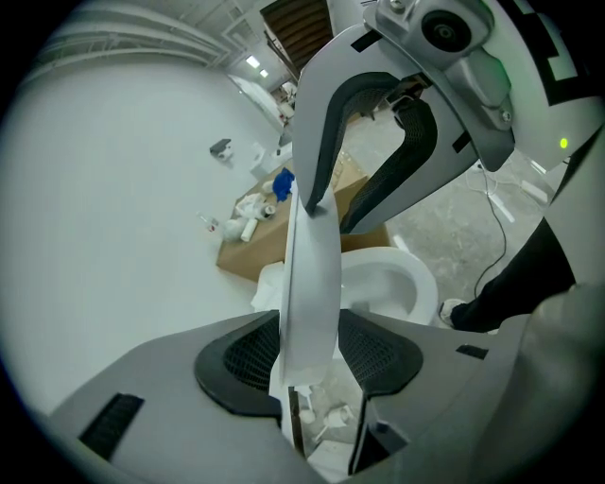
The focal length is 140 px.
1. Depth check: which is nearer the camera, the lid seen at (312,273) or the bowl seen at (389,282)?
the lid
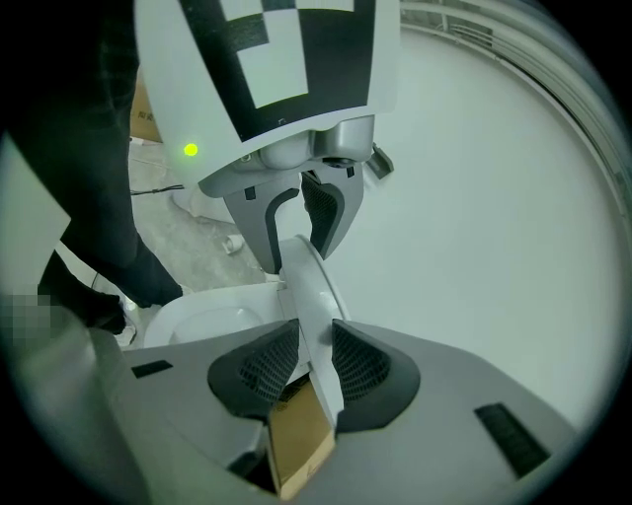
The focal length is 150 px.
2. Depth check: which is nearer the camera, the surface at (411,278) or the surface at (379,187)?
the surface at (411,278)
